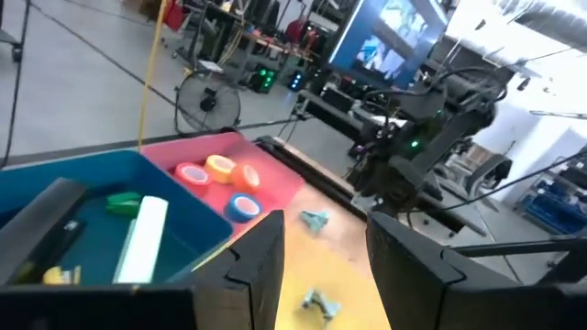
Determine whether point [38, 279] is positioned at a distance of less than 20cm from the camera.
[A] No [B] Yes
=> A
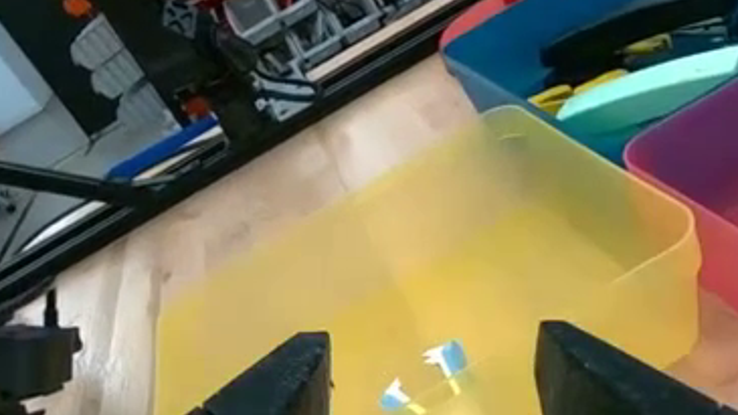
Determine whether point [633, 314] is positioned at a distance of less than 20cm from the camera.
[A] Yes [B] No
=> B
